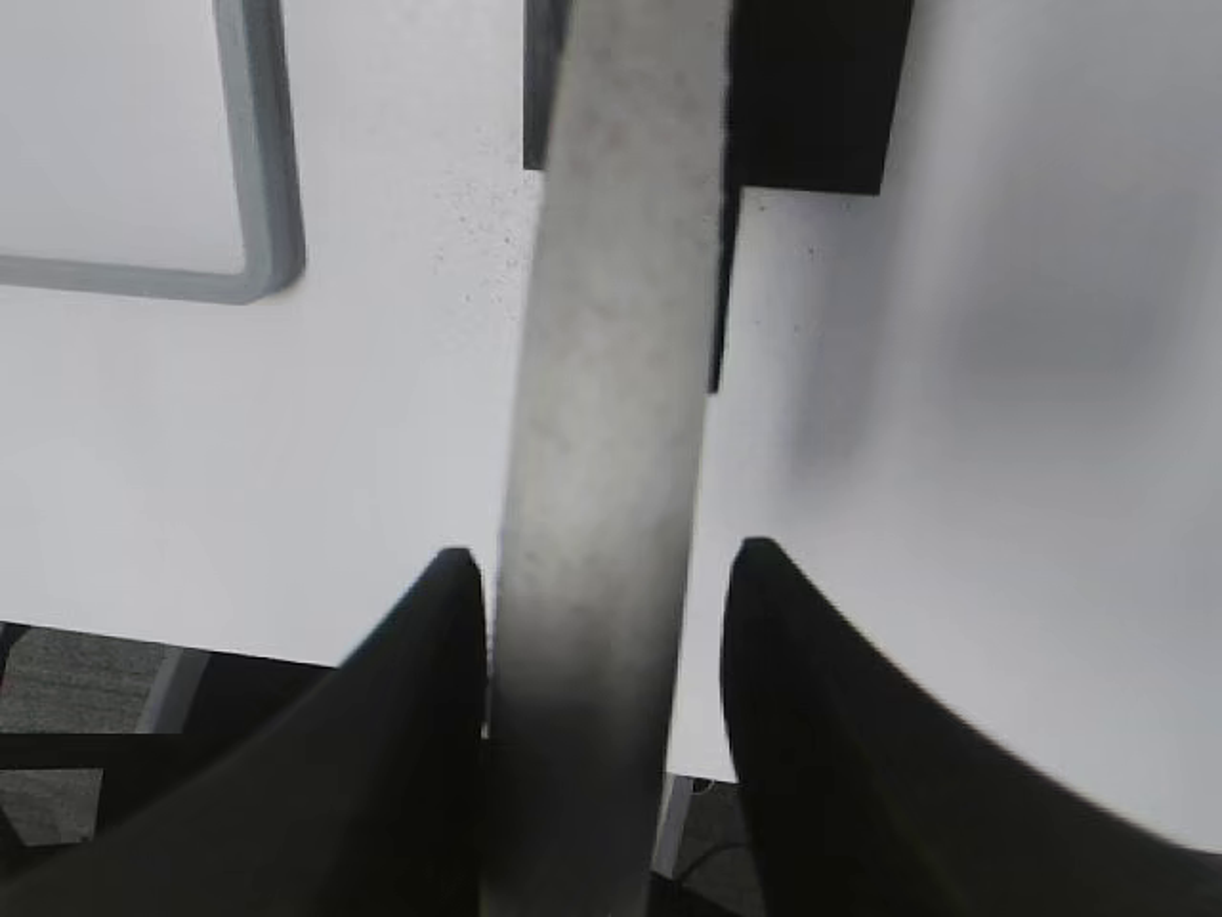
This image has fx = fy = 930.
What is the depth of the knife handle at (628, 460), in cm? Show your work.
True span ~ 1.8 cm
Edge pixels: (512, 448), (696, 468)
Span in the image = sqrt((696 - 512)**2 + (468 - 448)**2) = 185 px
Distance from the camera = focal length * true span / span in the image = 930 * 1.8 / 185 = 9.0 cm
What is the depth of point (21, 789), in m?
1.591
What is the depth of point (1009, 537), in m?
0.237
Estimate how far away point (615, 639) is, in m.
0.087
